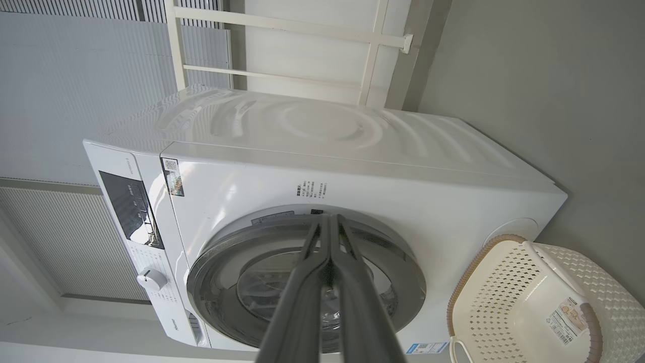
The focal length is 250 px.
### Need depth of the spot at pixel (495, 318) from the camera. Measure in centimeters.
50.4 cm

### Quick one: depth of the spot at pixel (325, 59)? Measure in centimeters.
105.0 cm

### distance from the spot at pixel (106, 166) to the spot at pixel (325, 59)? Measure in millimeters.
918 mm

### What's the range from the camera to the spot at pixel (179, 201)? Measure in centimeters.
39.7 cm

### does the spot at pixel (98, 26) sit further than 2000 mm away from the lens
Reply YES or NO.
NO

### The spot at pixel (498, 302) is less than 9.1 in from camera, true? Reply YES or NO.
NO

